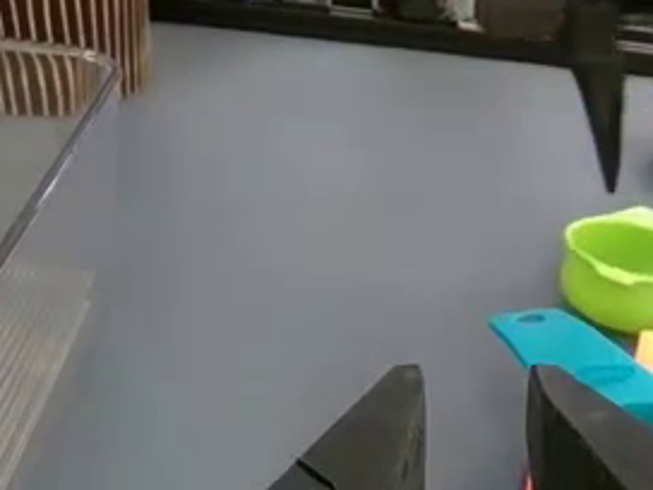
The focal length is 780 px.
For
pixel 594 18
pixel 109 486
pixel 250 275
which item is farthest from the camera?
pixel 250 275

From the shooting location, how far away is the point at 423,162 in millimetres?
463

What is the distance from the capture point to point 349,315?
34.6cm

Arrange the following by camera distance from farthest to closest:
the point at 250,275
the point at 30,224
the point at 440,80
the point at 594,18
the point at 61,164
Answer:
the point at 440,80 → the point at 250,275 → the point at 594,18 → the point at 61,164 → the point at 30,224

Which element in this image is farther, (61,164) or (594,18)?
(594,18)

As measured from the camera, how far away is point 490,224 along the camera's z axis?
16.29 inches

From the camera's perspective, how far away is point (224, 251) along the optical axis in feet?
1.243

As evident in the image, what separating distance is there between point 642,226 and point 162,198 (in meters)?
0.236

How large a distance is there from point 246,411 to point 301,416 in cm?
2.0

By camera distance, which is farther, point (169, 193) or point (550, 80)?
point (550, 80)

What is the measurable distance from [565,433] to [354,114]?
43.4 cm

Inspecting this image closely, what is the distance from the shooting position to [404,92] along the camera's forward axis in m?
0.541

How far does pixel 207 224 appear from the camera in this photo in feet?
1.296

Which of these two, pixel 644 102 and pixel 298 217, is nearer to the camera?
pixel 298 217

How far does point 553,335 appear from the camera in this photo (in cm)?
25.7

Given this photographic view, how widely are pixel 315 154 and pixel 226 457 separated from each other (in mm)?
224

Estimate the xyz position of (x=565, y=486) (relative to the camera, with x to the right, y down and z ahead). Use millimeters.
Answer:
(27, 27, 86)

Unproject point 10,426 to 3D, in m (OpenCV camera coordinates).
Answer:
(-0.105, 0.061, 0.277)

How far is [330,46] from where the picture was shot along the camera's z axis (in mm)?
593

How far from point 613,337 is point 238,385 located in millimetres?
163

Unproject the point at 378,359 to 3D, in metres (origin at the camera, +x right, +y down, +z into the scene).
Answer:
(0.022, 0.047, 0.325)

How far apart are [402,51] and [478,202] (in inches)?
8.32

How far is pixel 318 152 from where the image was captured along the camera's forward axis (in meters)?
0.464
